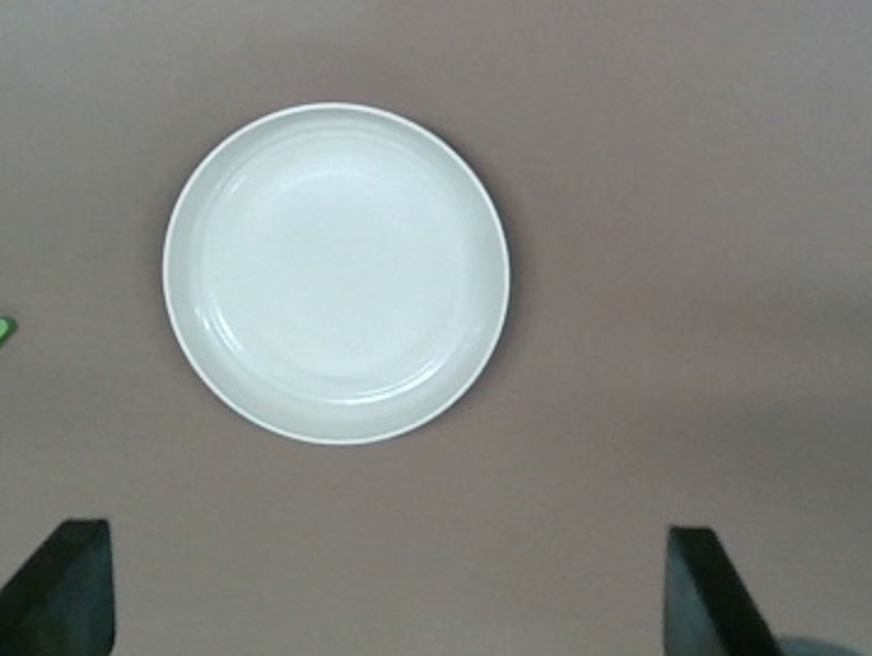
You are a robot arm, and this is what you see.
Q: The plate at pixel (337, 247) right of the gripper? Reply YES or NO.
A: NO.
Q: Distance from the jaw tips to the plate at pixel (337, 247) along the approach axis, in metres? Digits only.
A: 0.395
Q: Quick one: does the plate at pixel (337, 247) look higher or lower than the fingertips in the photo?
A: Higher.
